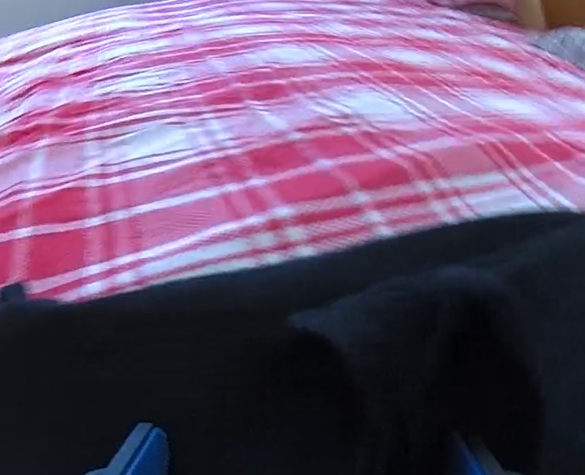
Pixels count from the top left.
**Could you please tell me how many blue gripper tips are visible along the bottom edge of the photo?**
Two gripper tips.

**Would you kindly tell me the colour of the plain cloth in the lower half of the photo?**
The plain cloth in the lower half is black.

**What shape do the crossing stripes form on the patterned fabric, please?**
The crossing stripes form four-sided, roughly rectangular shapes.

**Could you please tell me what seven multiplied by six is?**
Seven multiplied by six is forty-two.

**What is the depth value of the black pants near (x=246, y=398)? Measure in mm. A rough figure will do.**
116 millimetres.

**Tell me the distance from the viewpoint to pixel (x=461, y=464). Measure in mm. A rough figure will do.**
87 millimetres.

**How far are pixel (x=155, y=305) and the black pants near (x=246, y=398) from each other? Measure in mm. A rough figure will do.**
43 millimetres.

